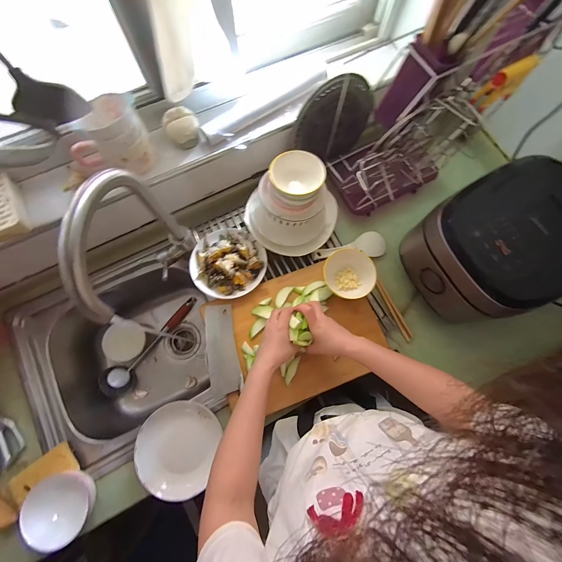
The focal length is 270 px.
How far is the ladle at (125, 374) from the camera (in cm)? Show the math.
Endpoints: (98, 385), (196, 301)
True span ≈ 38.5 cm
Span in pixels = √((196 − 98)² + (385 − 301)²) = 129 px
Distance = focal length × true span ÷ span in pixels = 270 × 38.5 ÷ 129 = 80.6 cm
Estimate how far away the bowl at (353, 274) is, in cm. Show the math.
Endpoints: (323, 274), (376, 274)
True span ≈ 12.2 cm
Span in pixels = 376 − 323 = 53 px
Distance = focal length × true span ÷ span in pixels = 270 × 12.2 ÷ 53 = 62.2 cm
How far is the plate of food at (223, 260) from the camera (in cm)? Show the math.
Endpoints: (189, 263), (267, 263)
True span ≈ 18.2 cm
Span in pixels = 267 − 189 = 78 px
Distance = focal length × true span ÷ span in pixels = 270 × 18.2 ÷ 78 = 63.0 cm
